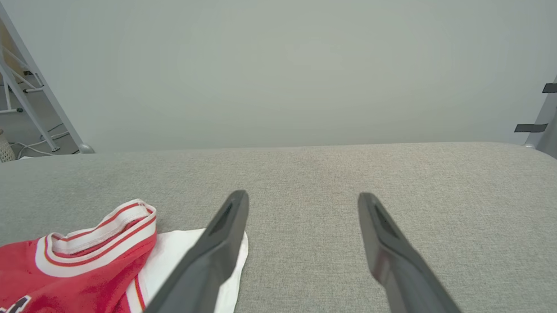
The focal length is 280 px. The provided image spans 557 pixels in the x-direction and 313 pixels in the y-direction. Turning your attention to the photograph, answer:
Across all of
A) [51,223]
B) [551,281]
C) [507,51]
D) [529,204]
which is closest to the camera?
[551,281]

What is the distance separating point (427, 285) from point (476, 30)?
1.988ft

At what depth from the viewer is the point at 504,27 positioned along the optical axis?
486 mm

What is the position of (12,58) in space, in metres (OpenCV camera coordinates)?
(-2.111, -0.781, 2.233)

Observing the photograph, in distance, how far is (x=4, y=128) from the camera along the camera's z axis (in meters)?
1.758

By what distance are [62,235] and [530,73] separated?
0.820 m

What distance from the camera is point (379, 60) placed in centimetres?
55.7

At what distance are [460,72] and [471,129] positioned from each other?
0.144m

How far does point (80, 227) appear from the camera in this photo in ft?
1.119

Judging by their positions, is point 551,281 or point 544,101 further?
point 544,101

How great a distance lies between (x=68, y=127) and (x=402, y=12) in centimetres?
90.0

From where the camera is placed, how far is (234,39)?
583 mm

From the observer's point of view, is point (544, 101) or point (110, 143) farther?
point (110, 143)

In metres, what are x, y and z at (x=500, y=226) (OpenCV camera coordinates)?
(0.239, 0.075, 0.275)

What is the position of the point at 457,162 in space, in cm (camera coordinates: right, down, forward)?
(25.9, 0.8, 38.2)

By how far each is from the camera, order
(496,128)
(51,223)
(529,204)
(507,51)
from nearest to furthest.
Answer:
1. (529,204)
2. (51,223)
3. (507,51)
4. (496,128)

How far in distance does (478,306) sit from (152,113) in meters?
0.748

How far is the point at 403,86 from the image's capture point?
1.895 feet

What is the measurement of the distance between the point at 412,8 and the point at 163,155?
516 mm

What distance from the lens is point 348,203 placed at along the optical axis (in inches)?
12.80

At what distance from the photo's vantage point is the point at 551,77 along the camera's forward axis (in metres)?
0.516

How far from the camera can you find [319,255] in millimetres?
267

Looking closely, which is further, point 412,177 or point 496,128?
point 496,128
